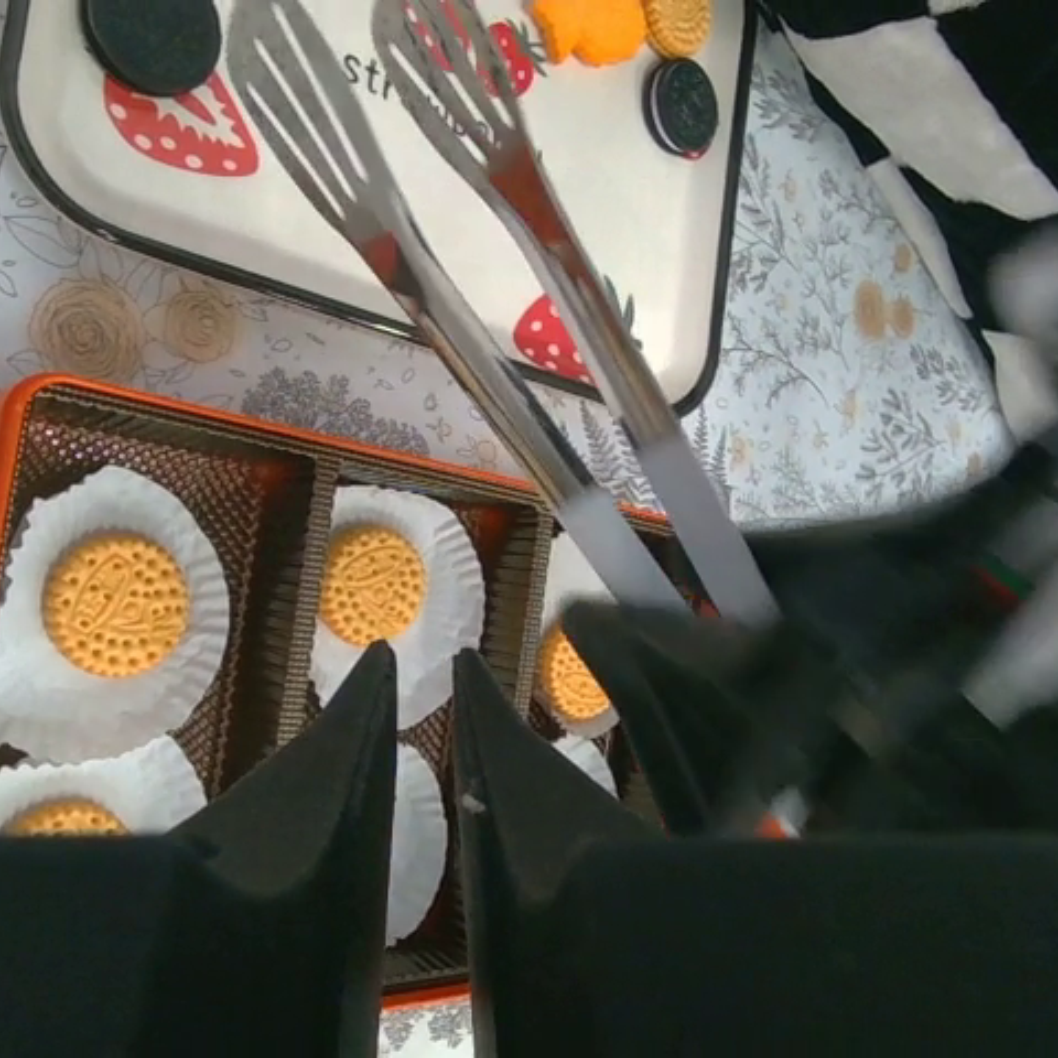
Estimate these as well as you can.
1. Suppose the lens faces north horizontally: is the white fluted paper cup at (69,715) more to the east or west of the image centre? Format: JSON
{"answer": "west"}
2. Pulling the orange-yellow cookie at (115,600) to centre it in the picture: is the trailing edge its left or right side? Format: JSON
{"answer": "left"}
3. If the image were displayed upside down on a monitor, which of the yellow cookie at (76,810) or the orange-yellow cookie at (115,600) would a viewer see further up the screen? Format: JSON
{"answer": "the yellow cookie"}
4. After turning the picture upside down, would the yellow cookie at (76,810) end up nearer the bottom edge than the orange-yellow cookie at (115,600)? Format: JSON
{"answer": "no"}
